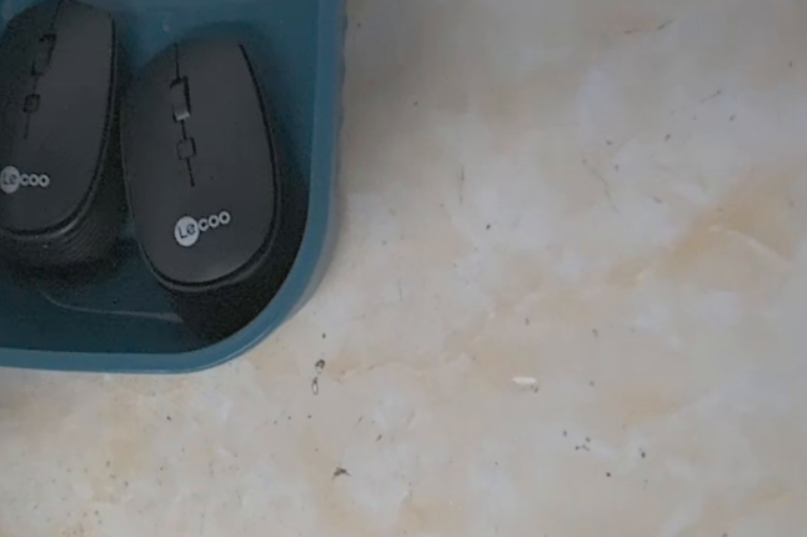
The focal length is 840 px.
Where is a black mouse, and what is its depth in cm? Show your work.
Location: (217, 204)
Edges: (132, 216), (285, 157)
Size in the image = √((285 − 132)² + (216 − 157)²) = 164 px
Real size ≈ 5.6 cm
Distance from the camera = focal length × real size / size in the image = 840 × 5.6 / 164 = 28.7 cm
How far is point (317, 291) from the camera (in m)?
0.301
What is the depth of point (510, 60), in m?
0.281
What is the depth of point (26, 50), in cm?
30.6
